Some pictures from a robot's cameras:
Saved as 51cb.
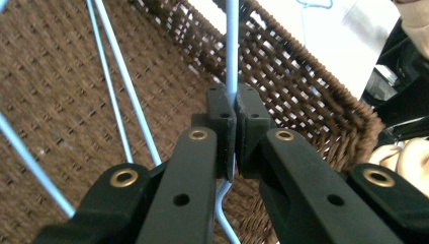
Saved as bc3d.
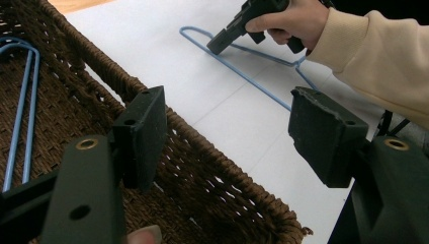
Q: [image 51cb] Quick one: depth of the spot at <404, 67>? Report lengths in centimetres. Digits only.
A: 106.6
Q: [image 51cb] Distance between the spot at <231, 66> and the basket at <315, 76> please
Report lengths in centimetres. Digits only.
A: 11.7
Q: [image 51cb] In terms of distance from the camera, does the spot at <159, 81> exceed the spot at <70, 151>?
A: Yes.
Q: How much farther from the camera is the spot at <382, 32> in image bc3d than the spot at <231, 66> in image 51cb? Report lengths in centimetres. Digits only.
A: 17.9
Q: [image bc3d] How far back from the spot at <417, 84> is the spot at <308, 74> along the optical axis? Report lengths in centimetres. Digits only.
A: 11.3
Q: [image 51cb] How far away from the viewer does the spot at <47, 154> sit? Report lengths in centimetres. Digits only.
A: 18.6
